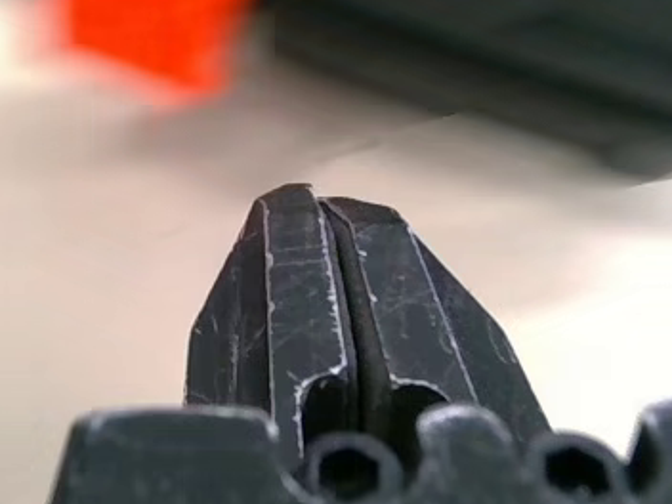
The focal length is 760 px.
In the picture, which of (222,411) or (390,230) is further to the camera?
(390,230)

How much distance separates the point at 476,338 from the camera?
7.1 centimetres

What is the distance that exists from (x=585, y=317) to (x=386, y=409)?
3.79 inches

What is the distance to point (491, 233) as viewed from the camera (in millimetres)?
153

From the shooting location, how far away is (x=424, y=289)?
2.92 inches

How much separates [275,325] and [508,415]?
2.1cm

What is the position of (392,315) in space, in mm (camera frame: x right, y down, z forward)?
(5, 6, 70)

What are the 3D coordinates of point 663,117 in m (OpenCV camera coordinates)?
(0.059, -0.025, 0.142)

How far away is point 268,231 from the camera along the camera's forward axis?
0.08 metres

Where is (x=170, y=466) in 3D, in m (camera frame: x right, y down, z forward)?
(-0.011, 0.014, 0.050)

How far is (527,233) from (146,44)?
8.3 cm

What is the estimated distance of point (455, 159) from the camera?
0.511 ft

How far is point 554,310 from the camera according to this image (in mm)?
150

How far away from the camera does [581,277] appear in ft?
0.50

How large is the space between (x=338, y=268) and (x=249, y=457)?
0.098ft

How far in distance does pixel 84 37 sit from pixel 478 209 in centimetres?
8.1

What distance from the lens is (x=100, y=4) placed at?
11.4cm

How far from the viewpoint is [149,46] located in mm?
117
